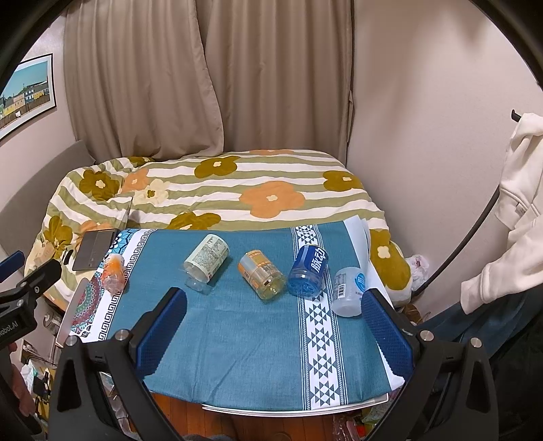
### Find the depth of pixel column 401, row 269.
Roughly 578mm

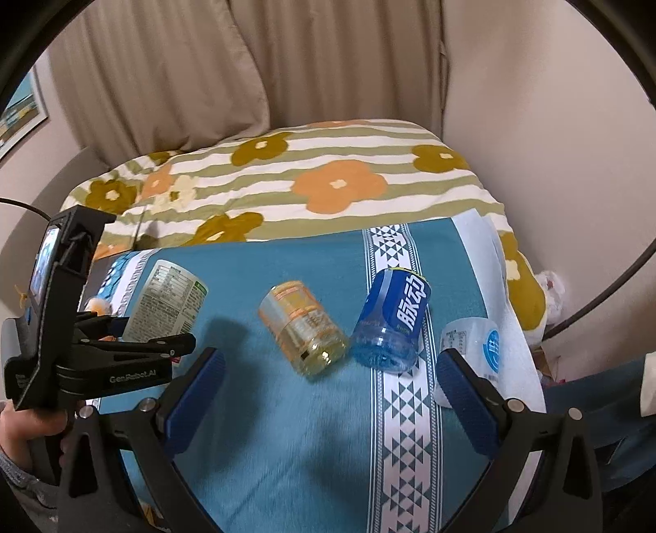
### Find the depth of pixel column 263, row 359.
Roughly 266mm

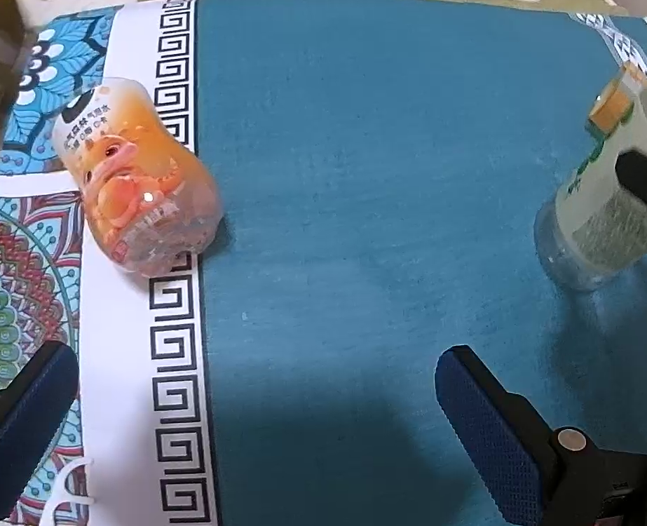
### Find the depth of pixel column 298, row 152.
Roughly 238mm

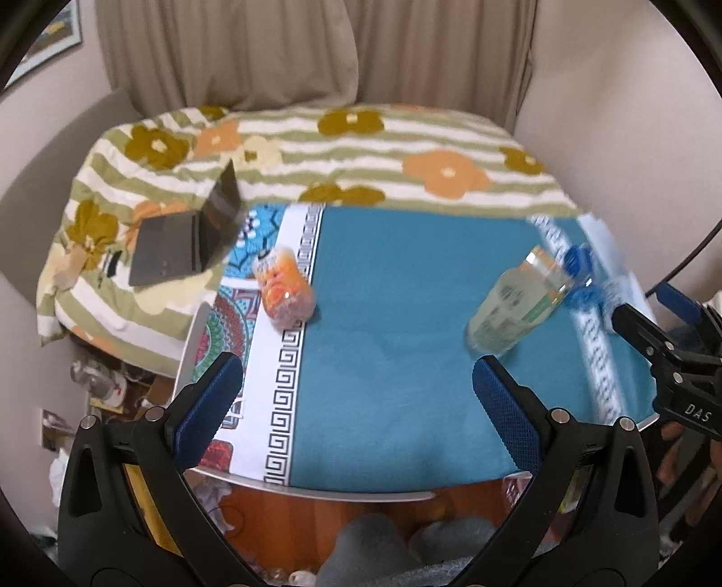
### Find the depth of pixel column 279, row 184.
Roughly 802mm

